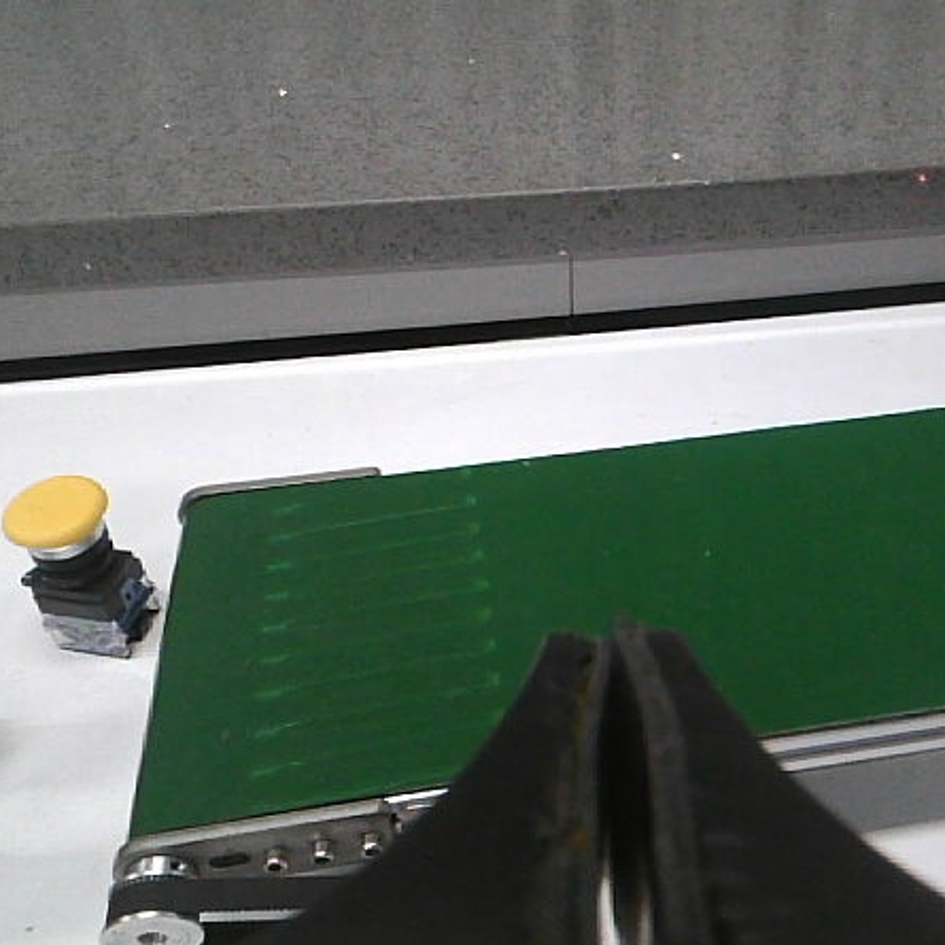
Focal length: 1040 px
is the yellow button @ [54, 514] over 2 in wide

No

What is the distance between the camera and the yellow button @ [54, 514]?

About 0.406 m

